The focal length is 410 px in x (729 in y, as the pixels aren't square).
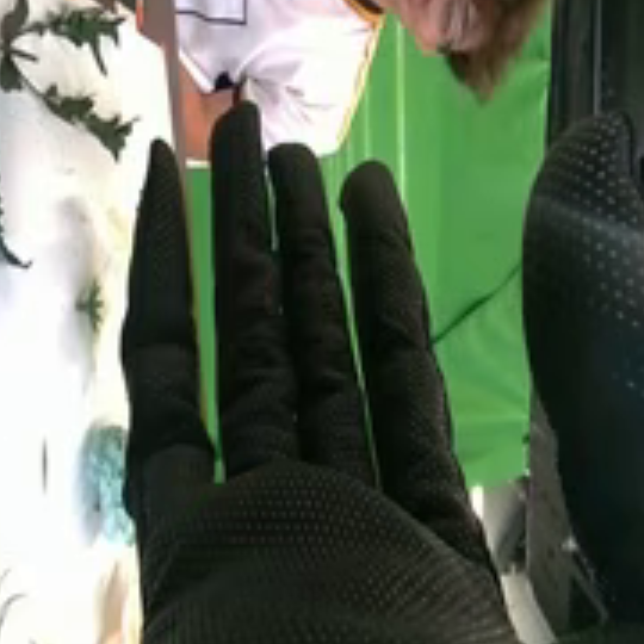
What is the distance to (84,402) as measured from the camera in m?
0.25

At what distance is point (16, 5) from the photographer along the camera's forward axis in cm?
19.9

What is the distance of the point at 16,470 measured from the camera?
7.30 inches

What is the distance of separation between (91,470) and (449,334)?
5.375 feet

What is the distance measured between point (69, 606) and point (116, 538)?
3.3 centimetres

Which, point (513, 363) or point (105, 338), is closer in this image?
point (105, 338)

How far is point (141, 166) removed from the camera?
0.36 m

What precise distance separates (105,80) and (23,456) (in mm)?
174

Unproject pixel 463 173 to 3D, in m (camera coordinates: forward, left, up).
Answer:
(1.697, -0.579, 0.345)

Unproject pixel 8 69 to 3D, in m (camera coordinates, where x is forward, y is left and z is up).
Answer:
(0.190, 0.156, 0.071)

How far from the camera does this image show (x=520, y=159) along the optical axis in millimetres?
1703

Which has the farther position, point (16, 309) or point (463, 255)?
point (463, 255)

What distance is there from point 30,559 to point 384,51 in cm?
165.5

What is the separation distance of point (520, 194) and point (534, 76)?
271mm

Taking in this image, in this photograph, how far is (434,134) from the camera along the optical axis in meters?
1.68

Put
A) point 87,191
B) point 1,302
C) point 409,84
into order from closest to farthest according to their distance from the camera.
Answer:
1. point 1,302
2. point 87,191
3. point 409,84

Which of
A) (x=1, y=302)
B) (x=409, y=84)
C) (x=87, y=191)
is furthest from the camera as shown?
(x=409, y=84)

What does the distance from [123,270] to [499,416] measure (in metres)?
1.74

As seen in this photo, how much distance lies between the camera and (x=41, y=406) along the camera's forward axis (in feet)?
0.67

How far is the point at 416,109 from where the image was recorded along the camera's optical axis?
5.477 ft

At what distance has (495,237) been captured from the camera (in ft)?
5.65

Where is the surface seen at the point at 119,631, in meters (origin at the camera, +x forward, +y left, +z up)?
(0.267, 0.138, -0.118)

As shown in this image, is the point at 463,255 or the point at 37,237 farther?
the point at 463,255
